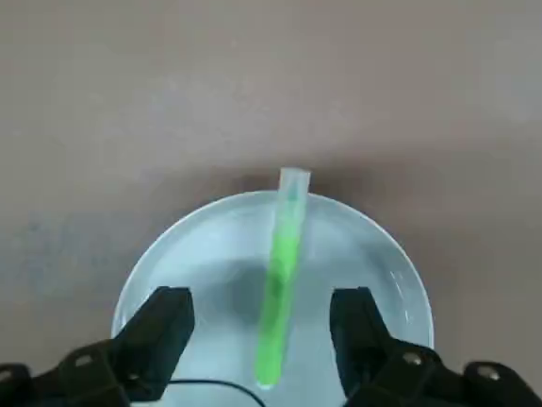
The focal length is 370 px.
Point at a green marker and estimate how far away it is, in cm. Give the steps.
Pixel: (279, 274)
Edges: (265, 389), (296, 168)
Apparent size = sqrt((296 - 265)**2 + (389 - 168)**2) = 223 px
True size ~ 13.0 cm
Depth = focal length * true size / apparent size = 370 * 13.0 / 223 = 21.6 cm
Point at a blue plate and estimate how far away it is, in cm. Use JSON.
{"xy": [172, 255], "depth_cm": 20.9}
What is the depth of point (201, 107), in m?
0.216
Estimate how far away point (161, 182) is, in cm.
21.7
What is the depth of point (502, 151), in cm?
22.9
